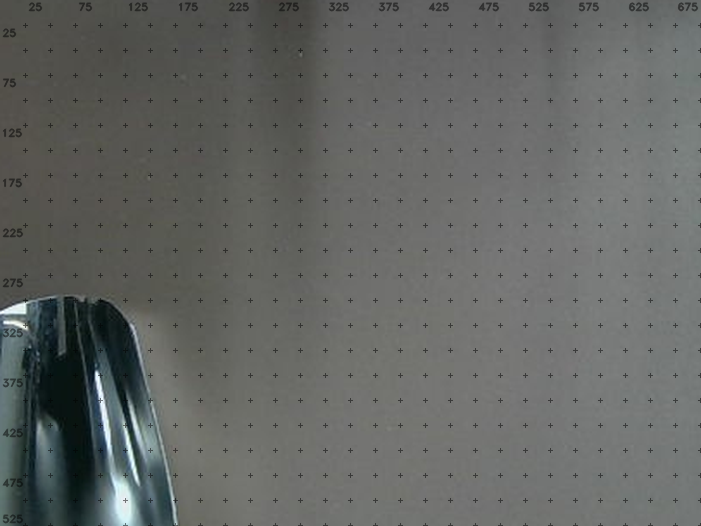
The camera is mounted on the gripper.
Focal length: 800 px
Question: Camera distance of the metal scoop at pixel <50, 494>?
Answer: 31.0 centimetres

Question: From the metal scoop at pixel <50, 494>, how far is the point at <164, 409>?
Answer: 5.5 centimetres

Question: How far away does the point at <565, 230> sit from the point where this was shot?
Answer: 34.3 centimetres

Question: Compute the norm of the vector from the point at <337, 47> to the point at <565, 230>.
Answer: 12.5 centimetres

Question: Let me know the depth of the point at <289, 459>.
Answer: 34.0 centimetres

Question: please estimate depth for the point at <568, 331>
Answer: 34.4 centimetres

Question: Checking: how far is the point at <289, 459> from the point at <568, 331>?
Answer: 13.1 centimetres

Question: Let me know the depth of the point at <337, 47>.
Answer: 33.9 centimetres

